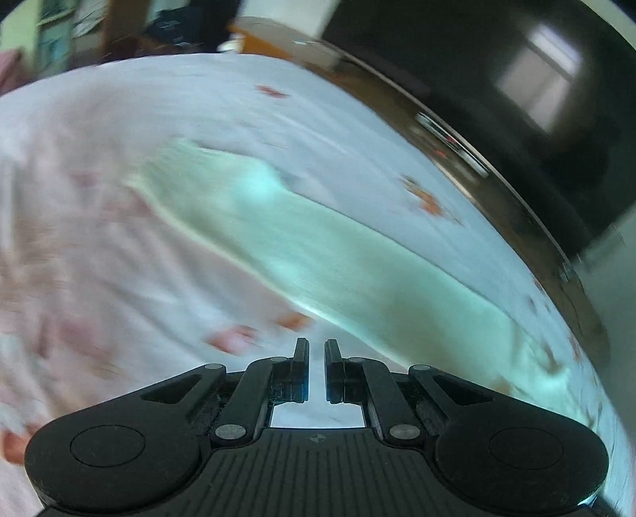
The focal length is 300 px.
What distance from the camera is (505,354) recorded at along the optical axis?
0.263 meters

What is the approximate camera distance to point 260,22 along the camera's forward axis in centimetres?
105.8

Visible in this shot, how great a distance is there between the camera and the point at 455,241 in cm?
33.3

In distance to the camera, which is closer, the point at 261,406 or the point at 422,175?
the point at 261,406

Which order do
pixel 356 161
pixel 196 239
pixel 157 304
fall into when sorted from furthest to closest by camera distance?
pixel 356 161 → pixel 196 239 → pixel 157 304

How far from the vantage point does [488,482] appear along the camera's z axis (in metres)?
0.040

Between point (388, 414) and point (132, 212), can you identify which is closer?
point (388, 414)

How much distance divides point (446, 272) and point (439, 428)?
0.824 ft

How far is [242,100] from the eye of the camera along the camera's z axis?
298 millimetres

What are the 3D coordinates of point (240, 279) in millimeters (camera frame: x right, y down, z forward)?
(-49, 2, 182)

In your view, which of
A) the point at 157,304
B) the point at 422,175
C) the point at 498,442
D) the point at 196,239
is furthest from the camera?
the point at 422,175

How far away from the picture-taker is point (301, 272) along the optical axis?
8.13 inches

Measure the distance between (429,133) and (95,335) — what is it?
3.267 feet

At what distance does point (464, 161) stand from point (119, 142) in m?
0.925

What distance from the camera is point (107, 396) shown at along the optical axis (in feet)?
0.363

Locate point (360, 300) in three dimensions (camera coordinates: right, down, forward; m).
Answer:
(0.031, 0.018, 0.217)

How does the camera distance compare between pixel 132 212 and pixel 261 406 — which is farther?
pixel 132 212

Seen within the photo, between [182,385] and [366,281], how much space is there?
0.172 metres

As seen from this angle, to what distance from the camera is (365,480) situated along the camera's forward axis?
4.6 cm

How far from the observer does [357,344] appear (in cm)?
19.5

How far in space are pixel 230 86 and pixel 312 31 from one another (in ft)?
4.276

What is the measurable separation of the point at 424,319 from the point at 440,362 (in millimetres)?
38

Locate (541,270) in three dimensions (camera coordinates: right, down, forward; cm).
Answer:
(65.5, -1.5, 70.0)
